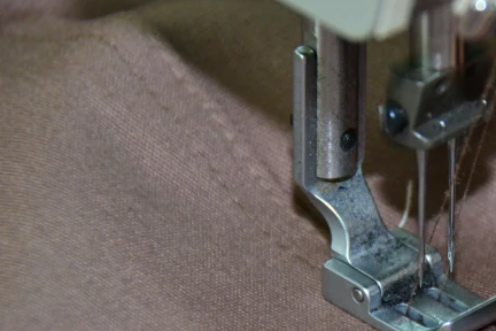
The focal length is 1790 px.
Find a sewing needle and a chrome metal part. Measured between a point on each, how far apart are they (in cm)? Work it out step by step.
Sewing needle: pixel (421, 210), depth ≈ 24.4 cm
Chrome metal part: pixel (361, 229), depth ≈ 25.9 cm
Offset in the image plane ≈ 0.9 cm
Depth offset = 25.9 - 24.4 = 1.5 cm
Distance = √(offset in the image plane² + depth offset²) = √(0.9² + 1.5²) = 1.7 cm
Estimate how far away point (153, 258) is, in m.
0.256
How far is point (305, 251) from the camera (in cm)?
27.0
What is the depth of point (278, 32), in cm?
29.2
